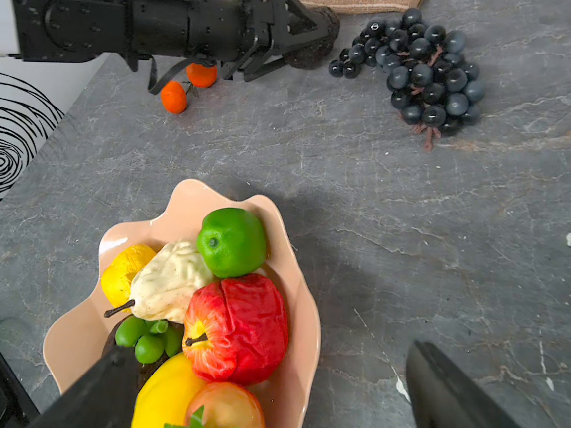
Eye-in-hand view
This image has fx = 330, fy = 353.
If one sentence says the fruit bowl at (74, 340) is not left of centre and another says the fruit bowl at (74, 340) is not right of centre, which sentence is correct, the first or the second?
the second

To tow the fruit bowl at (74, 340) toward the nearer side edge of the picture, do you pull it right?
no

